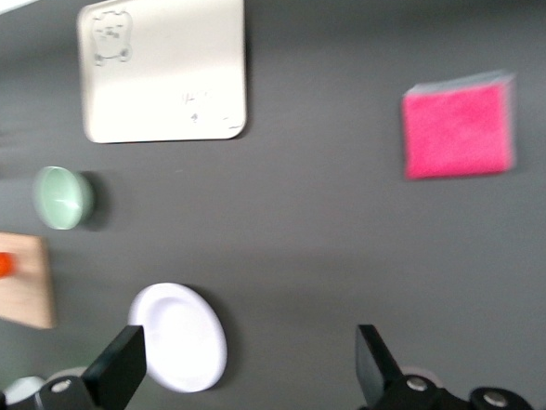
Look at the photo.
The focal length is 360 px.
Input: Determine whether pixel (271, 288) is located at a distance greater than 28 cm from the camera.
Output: yes
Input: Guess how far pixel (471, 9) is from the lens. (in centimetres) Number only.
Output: 45.2
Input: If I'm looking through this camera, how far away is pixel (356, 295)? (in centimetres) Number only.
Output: 56.0
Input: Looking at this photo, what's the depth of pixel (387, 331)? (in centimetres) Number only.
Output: 54.7
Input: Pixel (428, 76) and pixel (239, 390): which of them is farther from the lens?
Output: pixel (239, 390)
